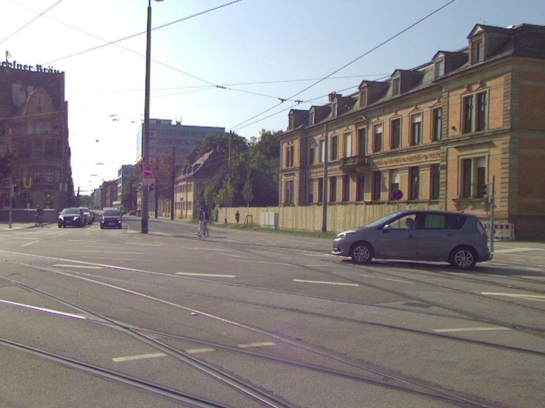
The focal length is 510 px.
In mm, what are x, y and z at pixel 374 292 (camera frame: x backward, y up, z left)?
(-9735, -1558, -1790)

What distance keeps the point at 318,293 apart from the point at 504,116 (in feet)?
96.6

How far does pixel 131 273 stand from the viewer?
10.8 meters

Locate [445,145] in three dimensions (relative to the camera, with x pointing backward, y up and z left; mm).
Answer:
(-39337, 4026, -12041)

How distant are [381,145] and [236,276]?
1577 inches

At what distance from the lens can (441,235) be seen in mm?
15461

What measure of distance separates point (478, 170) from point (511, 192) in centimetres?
315

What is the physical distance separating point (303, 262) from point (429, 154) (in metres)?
29.9

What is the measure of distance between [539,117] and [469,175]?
17.4 feet

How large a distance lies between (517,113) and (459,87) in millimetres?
5229

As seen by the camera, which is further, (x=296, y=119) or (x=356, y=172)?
(x=296, y=119)

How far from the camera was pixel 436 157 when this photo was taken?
41389mm

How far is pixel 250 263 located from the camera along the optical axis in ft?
44.5

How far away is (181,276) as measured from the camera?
1047 cm

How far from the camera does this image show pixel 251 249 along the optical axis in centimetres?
1954

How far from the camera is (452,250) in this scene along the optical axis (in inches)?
606

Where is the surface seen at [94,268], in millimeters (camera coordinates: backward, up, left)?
(-11391, -1459, 4153)

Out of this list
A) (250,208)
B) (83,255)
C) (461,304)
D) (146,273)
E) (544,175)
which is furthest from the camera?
(250,208)

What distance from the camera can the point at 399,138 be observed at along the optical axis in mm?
46510

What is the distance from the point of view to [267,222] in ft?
149

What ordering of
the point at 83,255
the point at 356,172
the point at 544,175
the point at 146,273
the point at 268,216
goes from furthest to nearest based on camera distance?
1. the point at 356,172
2. the point at 268,216
3. the point at 544,175
4. the point at 83,255
5. the point at 146,273

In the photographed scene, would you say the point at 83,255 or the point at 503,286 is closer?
the point at 503,286

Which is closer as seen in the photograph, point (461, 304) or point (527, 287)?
point (461, 304)
